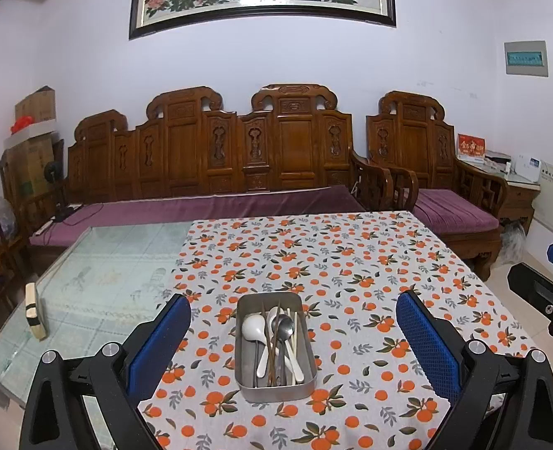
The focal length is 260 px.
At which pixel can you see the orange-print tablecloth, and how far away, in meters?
(378, 272), 0.603 meters

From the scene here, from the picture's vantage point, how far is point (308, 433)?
0.272 m

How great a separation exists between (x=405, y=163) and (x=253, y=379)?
1.585 metres

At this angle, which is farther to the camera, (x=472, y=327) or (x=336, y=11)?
(x=336, y=11)

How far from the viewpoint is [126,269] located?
656mm

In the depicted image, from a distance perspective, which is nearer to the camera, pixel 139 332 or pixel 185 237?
pixel 139 332

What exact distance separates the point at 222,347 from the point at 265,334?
85 millimetres

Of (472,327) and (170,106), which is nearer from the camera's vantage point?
(472,327)

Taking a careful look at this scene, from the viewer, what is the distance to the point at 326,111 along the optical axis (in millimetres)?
1427

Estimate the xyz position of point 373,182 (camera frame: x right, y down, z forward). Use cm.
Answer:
(45.5, -19.9, 112.5)

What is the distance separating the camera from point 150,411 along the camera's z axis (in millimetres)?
291

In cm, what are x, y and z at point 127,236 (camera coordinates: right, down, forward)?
(-55.3, 4.4, 83.2)

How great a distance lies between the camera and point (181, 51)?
1279 mm

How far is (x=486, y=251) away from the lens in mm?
1065

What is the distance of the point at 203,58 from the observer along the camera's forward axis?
1309mm

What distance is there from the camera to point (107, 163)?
1477mm

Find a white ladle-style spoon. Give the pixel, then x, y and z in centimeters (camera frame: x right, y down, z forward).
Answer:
(251, 328), at (-4.7, 18.7, 43.4)

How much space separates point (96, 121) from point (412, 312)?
2.051 metres

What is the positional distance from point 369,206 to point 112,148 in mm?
1683
